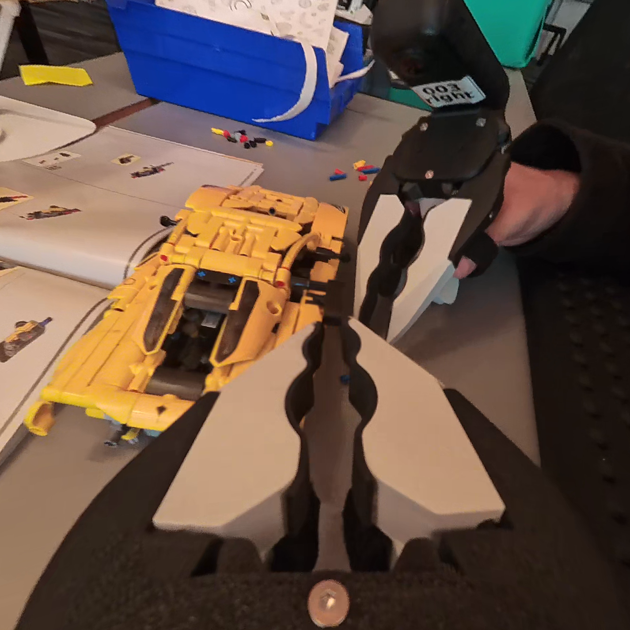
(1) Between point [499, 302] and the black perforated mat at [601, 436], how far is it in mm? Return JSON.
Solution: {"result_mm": 143}
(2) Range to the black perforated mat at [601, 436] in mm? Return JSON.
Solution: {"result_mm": 195}
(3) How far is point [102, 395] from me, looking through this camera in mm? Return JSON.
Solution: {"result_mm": 151}
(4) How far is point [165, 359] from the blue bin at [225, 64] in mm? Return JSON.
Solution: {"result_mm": 448}
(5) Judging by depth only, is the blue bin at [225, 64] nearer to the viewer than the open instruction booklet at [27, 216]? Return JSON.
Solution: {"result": false}
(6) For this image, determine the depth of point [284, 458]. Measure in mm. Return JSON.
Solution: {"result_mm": 73}
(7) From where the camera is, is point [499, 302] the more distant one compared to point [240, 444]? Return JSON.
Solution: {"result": true}
